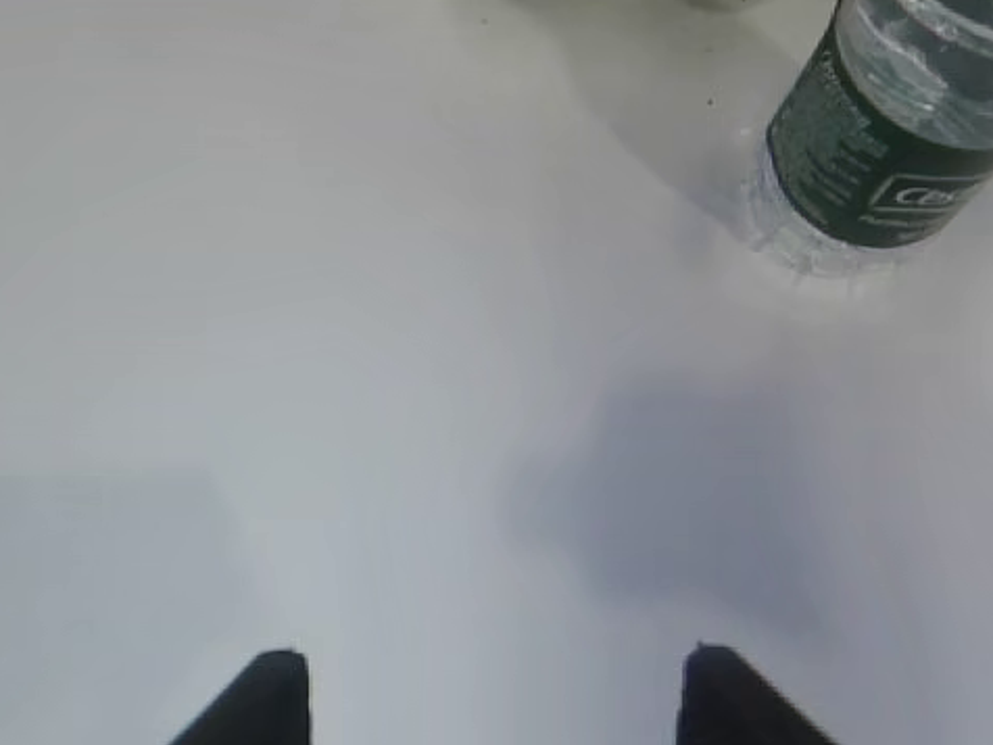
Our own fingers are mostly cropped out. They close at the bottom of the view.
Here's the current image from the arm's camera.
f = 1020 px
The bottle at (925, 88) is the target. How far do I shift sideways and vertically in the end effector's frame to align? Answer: 101 mm right and 66 mm up
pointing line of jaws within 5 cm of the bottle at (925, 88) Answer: no
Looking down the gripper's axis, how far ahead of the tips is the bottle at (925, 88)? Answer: approx. 152 mm
